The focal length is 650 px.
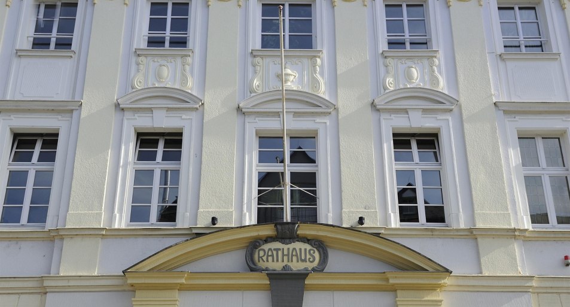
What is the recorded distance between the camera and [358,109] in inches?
465

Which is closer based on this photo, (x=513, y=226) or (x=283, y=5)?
(x=513, y=226)

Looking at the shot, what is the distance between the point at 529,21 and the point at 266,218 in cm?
663

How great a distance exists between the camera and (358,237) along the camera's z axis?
1051cm

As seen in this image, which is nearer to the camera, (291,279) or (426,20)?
(291,279)

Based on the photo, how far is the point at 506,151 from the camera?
1161 cm

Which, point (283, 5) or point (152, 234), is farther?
point (283, 5)

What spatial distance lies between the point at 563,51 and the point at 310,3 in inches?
195

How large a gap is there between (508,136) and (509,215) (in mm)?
1537

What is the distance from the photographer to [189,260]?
1057 cm

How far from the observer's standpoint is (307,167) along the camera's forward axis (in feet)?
38.1

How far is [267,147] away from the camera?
38.9 ft

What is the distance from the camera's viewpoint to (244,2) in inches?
504

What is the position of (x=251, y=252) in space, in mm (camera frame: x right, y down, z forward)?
(-544, 1613, 10570)

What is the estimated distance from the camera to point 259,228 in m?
10.6

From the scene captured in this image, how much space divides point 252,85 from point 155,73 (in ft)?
6.04

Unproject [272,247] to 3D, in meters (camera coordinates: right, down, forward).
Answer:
(-0.20, 1.53, 10.57)

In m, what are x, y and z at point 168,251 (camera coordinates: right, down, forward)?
(-1.85, 1.57, 10.38)

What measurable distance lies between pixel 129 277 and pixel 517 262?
6297mm

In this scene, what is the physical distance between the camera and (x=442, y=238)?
10875 mm

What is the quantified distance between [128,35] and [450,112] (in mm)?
6242
